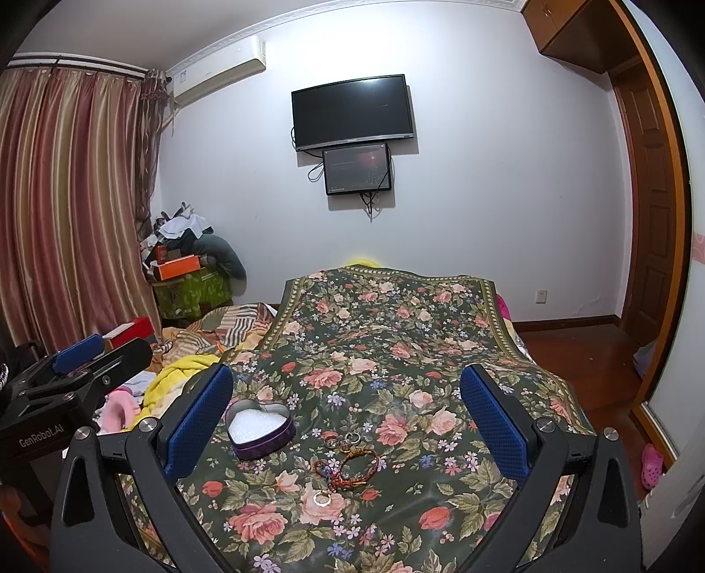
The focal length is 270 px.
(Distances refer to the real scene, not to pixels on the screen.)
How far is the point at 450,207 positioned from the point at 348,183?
2.063 ft

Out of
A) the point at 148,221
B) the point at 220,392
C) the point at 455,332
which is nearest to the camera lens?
the point at 220,392

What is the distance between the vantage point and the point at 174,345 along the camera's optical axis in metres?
0.95

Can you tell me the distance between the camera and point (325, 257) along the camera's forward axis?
1776 mm

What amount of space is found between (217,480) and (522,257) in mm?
1849

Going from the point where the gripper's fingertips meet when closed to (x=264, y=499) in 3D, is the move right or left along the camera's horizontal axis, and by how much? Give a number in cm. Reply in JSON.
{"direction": "left", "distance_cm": 9.2}

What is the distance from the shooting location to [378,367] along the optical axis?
46.3 cm

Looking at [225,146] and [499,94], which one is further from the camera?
[225,146]

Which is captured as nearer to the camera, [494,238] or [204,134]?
[494,238]

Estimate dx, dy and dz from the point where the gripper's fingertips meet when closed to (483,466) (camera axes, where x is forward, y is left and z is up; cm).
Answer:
(7.6, -14.0, -14.0)

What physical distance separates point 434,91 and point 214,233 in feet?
6.03

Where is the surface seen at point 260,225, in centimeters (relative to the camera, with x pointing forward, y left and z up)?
(179.8, 58.1, 45.6)

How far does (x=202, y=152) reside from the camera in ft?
5.62

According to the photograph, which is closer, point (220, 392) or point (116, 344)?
point (220, 392)

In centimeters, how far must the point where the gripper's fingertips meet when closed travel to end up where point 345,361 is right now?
37.4

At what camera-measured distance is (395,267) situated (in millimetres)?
1700

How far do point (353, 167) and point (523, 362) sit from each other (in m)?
1.36

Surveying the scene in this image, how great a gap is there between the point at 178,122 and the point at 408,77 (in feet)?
6.10

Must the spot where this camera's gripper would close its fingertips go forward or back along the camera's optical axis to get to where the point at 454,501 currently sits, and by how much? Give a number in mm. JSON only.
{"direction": "forward", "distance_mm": 53}

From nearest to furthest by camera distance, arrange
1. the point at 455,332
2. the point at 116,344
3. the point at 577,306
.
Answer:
the point at 455,332
the point at 116,344
the point at 577,306

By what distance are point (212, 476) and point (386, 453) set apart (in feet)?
0.74

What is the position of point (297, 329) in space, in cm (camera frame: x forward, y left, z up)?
(77.9, 13.5, -10.9)

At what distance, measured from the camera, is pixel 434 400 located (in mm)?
358

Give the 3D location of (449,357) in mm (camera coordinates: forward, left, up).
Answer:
(590, -247, -154)

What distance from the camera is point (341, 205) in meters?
1.65

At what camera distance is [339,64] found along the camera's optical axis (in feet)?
4.36

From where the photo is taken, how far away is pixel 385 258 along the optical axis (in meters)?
1.69
